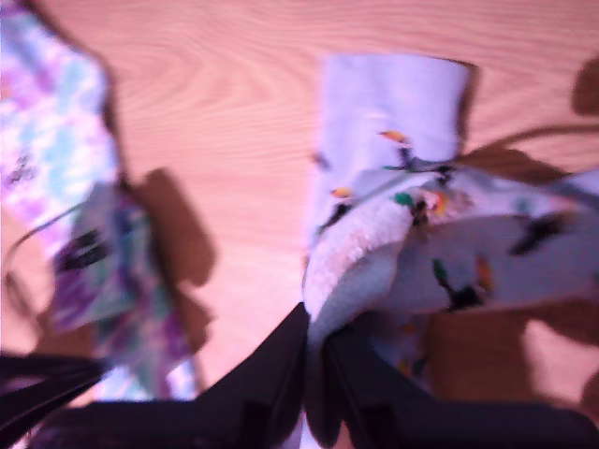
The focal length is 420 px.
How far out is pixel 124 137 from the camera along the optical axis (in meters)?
0.309

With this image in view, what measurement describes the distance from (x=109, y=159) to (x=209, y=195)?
3.41 inches

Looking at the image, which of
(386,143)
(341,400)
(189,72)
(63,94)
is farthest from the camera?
(63,94)

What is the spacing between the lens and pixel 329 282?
0.352 ft

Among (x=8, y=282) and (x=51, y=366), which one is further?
(x=8, y=282)

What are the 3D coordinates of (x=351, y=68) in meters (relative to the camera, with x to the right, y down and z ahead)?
(0.023, -0.080, 0.216)

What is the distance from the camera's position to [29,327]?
0.350m

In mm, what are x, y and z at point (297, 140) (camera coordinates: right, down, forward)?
(-5, -52, 253)

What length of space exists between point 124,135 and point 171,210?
0.070 metres

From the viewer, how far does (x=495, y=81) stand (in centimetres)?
20.9

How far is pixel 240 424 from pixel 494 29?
8.75 inches

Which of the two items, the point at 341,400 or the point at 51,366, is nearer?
the point at 341,400

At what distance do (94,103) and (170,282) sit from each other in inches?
5.58

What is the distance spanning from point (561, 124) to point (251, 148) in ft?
0.550

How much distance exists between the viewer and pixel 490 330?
0.211 m

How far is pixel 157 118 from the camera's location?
297 mm

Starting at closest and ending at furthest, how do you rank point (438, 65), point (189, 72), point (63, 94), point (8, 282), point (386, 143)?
point (438, 65) < point (386, 143) < point (189, 72) < point (63, 94) < point (8, 282)

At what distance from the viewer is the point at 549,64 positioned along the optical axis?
0.655ft

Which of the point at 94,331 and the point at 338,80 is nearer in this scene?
the point at 338,80

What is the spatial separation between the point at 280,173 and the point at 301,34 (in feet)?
0.272

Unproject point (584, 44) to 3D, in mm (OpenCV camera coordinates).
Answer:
(128, -84, 194)

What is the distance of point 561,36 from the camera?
19.8cm

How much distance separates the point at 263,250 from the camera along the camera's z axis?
0.263 metres
